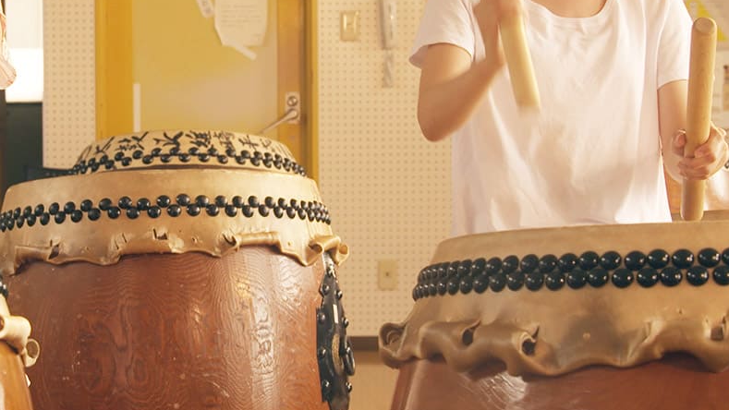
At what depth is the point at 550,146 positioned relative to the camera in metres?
1.72

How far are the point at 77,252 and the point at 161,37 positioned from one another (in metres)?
4.20

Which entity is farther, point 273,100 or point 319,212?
point 273,100

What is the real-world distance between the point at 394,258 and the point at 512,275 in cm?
496

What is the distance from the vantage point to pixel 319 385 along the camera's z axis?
207cm

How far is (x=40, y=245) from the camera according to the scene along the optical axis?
6.35 feet

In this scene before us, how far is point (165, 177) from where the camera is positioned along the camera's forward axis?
1942mm

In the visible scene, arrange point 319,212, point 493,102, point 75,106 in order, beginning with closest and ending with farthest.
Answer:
point 493,102 < point 319,212 < point 75,106

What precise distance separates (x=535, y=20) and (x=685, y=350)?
81cm

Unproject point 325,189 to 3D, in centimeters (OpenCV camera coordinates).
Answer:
(-16, -6, 598)

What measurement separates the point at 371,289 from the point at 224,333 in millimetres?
4108

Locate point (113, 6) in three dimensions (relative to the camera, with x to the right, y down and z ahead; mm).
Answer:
(-1033, -822, 6009)

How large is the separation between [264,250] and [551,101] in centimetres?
47

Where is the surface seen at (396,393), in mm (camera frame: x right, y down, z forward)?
(26, 158, 1256)

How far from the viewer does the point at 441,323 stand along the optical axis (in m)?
1.13

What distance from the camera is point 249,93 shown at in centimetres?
611

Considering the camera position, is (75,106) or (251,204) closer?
(251,204)

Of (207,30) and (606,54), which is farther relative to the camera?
(207,30)

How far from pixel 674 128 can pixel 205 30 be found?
4390 millimetres

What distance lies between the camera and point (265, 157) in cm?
237

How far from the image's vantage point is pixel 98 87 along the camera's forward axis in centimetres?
593

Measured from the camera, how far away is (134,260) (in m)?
1.91

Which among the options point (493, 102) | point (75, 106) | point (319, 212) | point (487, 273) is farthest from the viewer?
point (75, 106)
